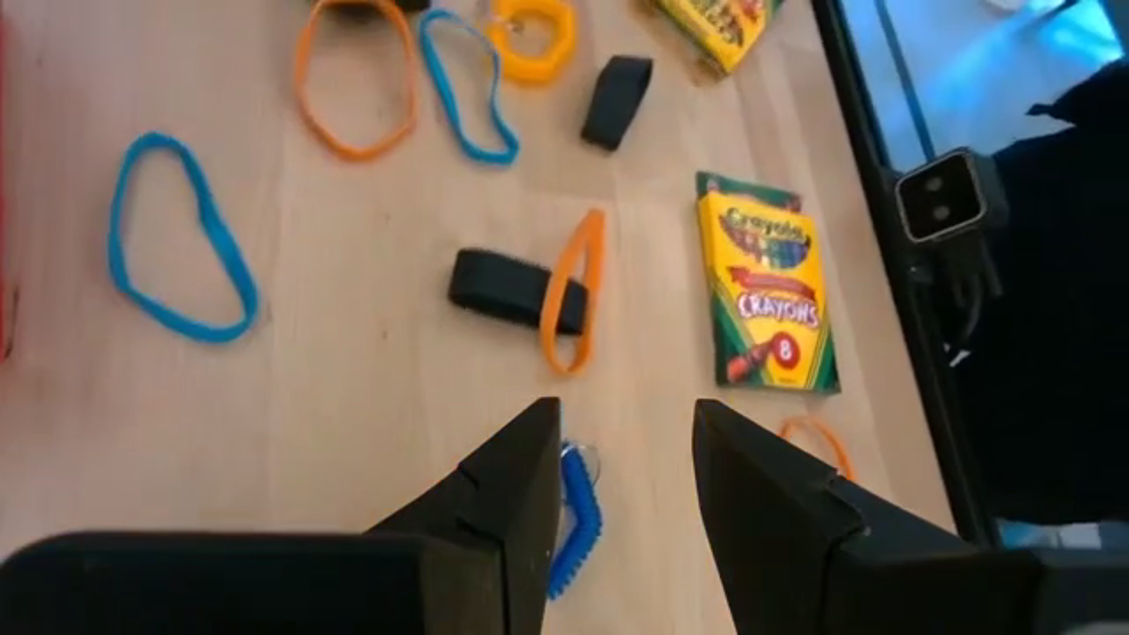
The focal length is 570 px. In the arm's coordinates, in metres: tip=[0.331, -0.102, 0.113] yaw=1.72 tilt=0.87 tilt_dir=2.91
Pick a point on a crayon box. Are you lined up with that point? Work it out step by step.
Crayon box: pixel (770, 281)
Going straight down, the gripper lands at: (471, 500)
Offset right in the image ≈ 0.136 m
Offset up in the image ≈ 0.110 m
Image right, in the arm's axes = (cos(yaw), sin(yaw)) = (cos(1.72), sin(1.72)) = (-0.149, 0.989)
Image up, in the arm's axes = (-sin(yaw), cos(yaw)) = (-0.989, -0.149)
Move = offset right × image right + offset up × image up = 0.136 × (-0.149, 0.989) + 0.110 × (-0.989, -0.149) = (-0.129, 0.118) m
Goal = tip + move = (0.331, -0.102) + (-0.129, 0.118) = (0.202, 0.016) m
Distance to move = √((-0.129)² + 0.118²) = 0.175 m
Lined up (within 0.02 m)? 0.175 ≥ 0.02, so no
